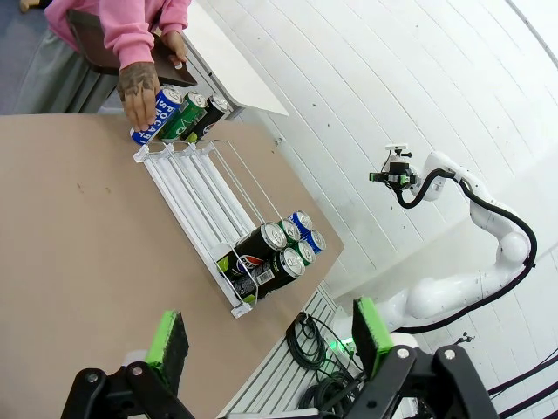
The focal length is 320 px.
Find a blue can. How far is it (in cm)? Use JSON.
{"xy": [299, 217], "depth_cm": 66.8}
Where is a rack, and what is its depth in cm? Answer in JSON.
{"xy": [196, 181], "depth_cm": 69.4}
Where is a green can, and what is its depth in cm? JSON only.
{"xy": [190, 111], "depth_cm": 64.1}
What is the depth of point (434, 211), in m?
1.886
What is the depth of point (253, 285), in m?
0.555
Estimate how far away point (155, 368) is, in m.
0.095
